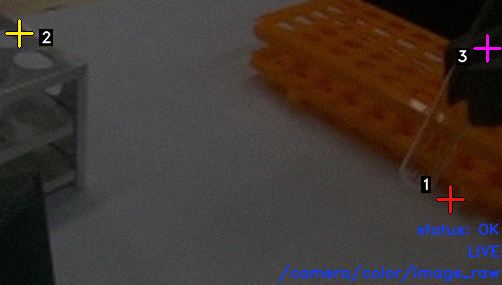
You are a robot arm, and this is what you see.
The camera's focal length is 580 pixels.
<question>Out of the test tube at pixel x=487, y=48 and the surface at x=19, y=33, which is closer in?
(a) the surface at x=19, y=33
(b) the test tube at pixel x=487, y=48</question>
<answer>b</answer>
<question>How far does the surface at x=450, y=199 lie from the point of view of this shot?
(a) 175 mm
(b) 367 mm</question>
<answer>b</answer>
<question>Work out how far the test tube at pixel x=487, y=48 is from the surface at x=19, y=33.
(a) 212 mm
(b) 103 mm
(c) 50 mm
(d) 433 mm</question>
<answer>a</answer>
